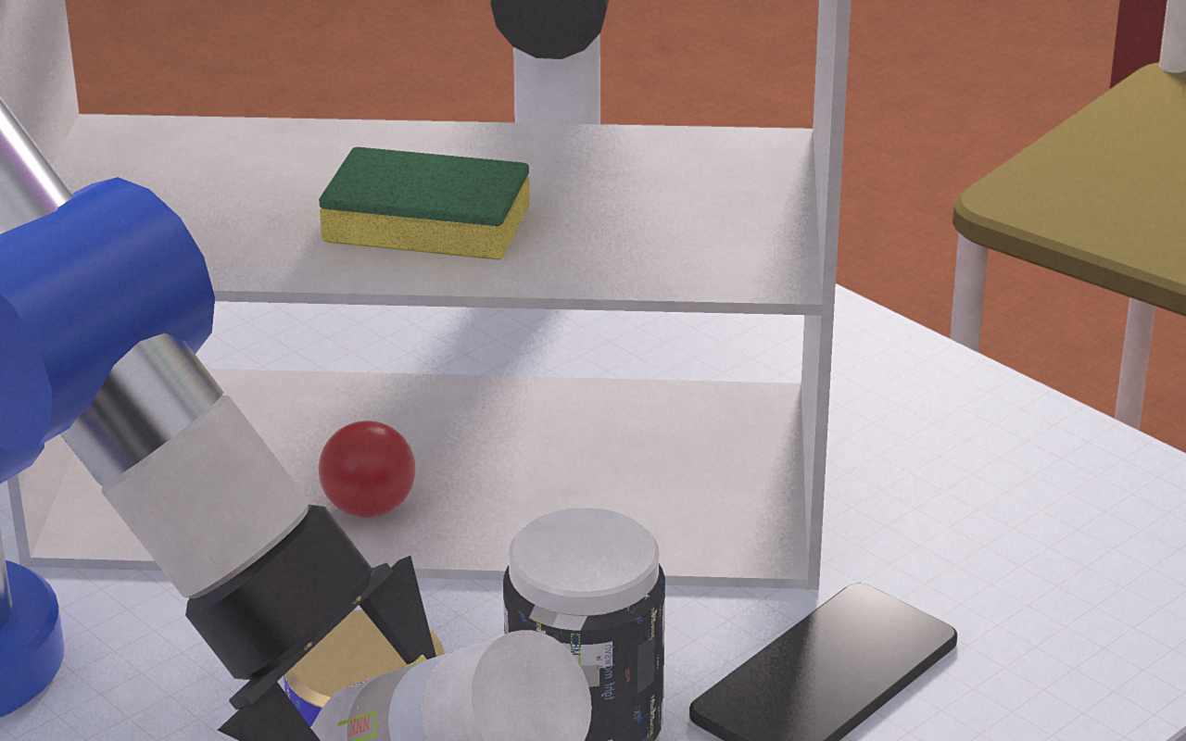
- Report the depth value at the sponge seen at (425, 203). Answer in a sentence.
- From the lens, the sponge seen at (425, 203) is about 1.36 metres away.
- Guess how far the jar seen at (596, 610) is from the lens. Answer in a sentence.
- The range from the camera to the jar seen at (596, 610) is 1.23 metres.
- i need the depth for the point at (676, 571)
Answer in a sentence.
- The point at (676, 571) sits 1.42 metres from the camera.
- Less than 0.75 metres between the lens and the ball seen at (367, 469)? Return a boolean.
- False
